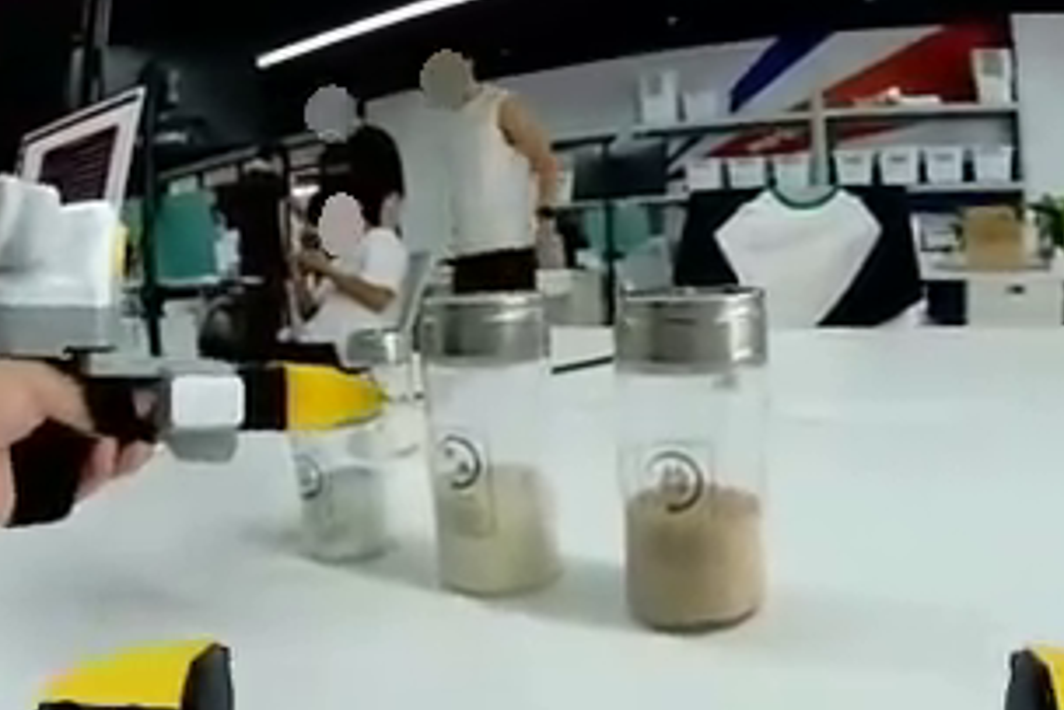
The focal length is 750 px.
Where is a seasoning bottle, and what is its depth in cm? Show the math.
Pixel: (691, 344)
Edges: (621, 459), (764, 459)
Size in the image = 764 - 621 = 143 px
Actual size ≈ 5.1 cm
Depth = focal length · actual size / size in the image = 750 · 5.1 / 143 = 26.7 cm
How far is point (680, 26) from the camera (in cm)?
497.5
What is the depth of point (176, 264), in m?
1.707
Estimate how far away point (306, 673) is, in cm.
22.6
